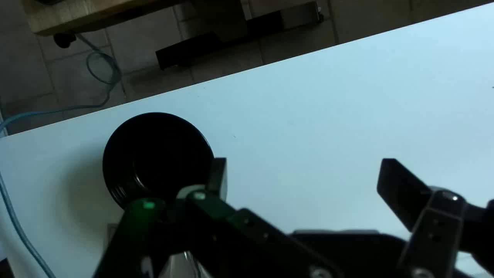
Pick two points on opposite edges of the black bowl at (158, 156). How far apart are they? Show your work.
True span ≈ 17.2 cm
Edge pixels: (107, 186), (200, 132)
Apparent span = sqrt((200 - 107)^2 + (186 - 132)^2) = 108 px
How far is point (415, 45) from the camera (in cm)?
44.8
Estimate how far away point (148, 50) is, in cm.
122.6
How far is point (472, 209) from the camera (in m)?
0.11
